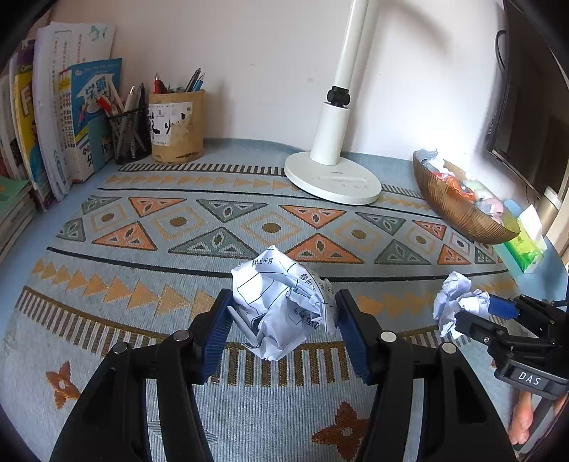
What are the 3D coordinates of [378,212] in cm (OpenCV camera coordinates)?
(13.5, -3.5, 28.5)

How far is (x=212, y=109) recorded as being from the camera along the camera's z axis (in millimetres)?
339

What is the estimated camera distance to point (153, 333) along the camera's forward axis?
124 millimetres

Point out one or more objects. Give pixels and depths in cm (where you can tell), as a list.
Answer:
- basket [452, 210]: 24.9 cm
- green tissue pack [526, 245]
- patterned mat [177, 221]: 21.5 cm

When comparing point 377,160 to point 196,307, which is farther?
point 377,160

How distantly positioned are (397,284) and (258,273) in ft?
0.498

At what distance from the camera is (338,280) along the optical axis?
0.612 ft

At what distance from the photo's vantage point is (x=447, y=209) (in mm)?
259

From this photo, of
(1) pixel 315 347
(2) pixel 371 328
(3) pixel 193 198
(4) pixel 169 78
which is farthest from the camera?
(4) pixel 169 78

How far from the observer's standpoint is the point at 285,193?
0.283 meters

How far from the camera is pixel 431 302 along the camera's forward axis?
0.176 metres

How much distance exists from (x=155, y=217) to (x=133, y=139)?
217 millimetres

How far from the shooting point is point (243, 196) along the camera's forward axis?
0.872 feet

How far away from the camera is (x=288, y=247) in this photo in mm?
209

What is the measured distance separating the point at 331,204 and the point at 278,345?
21.8 centimetres

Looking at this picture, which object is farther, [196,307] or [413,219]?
[413,219]

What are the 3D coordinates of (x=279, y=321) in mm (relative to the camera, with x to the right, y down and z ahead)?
(-1, 41, 100)

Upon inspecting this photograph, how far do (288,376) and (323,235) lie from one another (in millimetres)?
149
